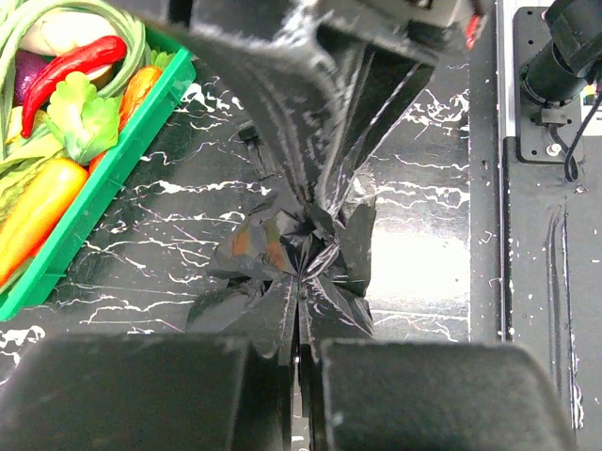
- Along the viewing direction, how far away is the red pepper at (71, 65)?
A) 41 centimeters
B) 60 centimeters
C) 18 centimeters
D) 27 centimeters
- A
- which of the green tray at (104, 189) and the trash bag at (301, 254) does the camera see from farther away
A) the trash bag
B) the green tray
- B
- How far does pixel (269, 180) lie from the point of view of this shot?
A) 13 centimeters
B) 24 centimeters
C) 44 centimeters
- C
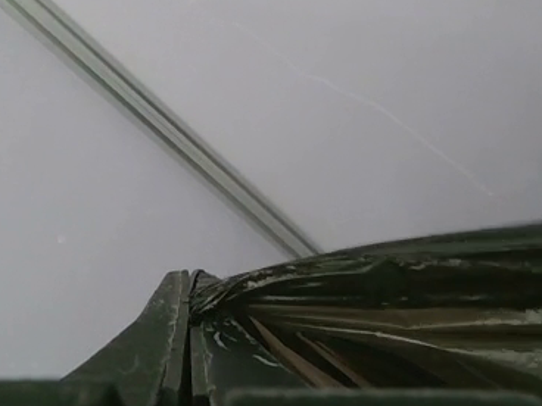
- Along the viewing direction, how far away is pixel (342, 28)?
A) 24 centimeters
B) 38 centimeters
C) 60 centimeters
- C
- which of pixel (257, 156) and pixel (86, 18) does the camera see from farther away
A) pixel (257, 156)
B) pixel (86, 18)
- A
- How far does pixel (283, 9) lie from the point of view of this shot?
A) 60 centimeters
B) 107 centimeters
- A
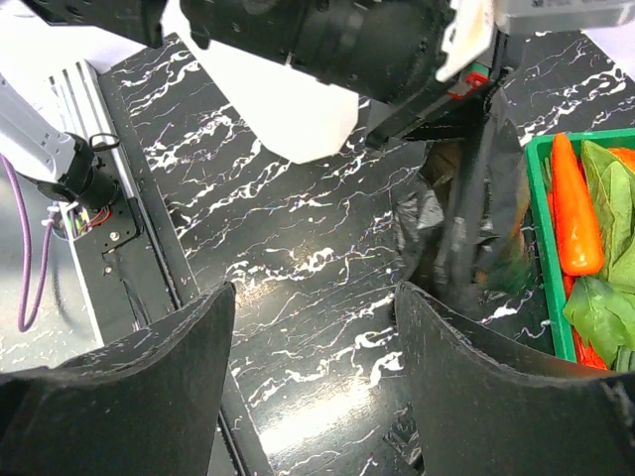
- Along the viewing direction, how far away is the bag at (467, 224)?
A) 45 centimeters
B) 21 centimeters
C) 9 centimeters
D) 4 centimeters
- B
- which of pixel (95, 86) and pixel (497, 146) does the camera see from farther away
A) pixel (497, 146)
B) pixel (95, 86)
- B
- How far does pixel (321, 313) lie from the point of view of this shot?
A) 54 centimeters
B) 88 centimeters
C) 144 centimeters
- A
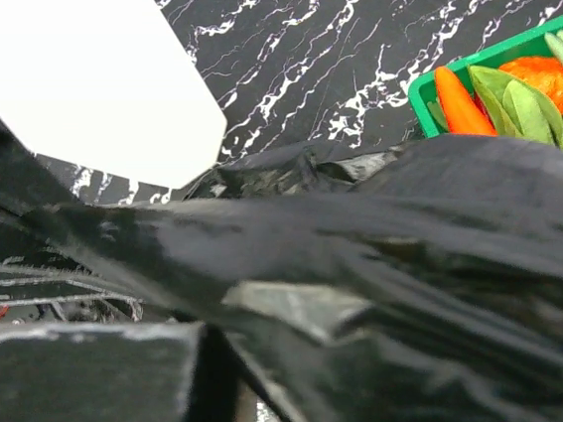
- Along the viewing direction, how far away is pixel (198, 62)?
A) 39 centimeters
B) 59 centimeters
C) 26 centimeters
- B
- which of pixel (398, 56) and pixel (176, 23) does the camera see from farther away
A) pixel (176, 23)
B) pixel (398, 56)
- A
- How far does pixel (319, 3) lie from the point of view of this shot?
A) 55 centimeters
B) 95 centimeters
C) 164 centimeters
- A
